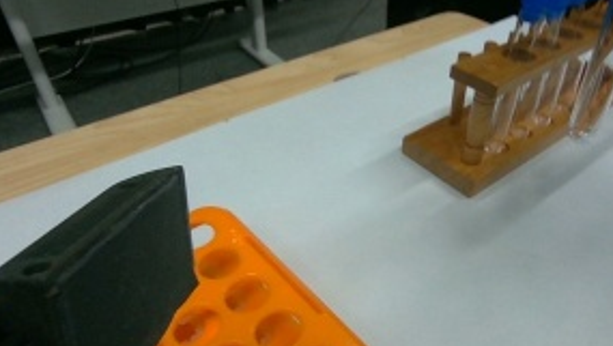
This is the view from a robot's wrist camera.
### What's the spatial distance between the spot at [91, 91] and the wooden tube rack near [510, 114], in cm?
169.5 cm.

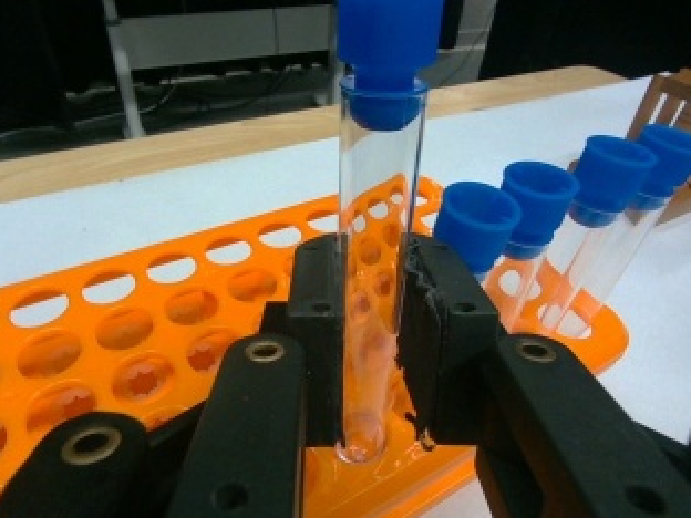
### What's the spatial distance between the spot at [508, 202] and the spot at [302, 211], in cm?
12.2 cm.

